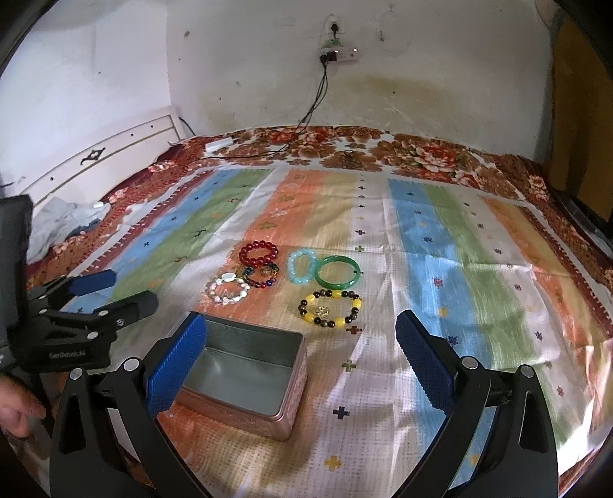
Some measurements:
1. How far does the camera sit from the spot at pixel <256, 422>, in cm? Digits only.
15.1
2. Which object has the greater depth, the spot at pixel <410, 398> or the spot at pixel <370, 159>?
spot at pixel <370, 159>
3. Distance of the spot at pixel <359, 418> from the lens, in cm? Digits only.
18.4
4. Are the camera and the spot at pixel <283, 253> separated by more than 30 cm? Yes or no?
Yes.
